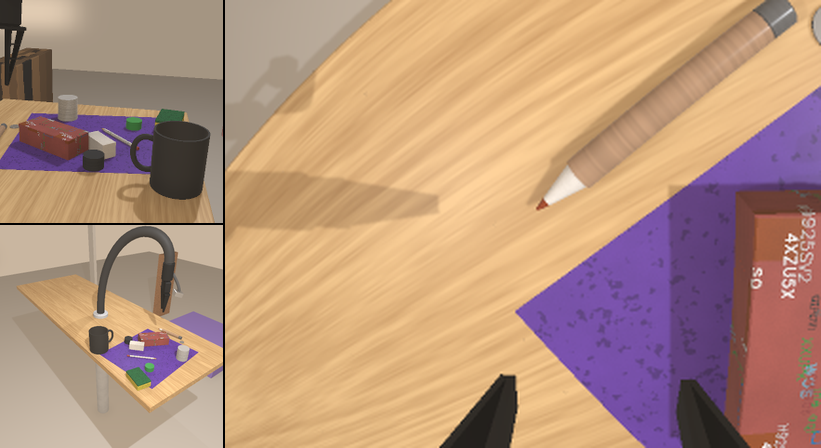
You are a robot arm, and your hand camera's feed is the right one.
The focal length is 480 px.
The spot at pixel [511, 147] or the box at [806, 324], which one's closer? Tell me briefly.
The box at [806, 324], I think.
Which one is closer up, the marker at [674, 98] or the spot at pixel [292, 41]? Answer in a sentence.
The marker at [674, 98] is nearer the lens.
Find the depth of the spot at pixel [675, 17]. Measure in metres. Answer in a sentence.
I'd estimate 0.183 meters.
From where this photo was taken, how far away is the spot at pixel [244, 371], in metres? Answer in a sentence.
Its depth is about 0.316 meters.
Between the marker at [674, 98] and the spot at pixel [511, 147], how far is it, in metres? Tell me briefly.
0.077 meters
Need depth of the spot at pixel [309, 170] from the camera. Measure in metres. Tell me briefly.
Somewhere near 0.249 meters.
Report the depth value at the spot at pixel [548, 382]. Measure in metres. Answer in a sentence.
Its depth is about 0.249 meters.
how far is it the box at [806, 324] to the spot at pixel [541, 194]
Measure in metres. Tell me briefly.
Straight line: 0.129 meters.
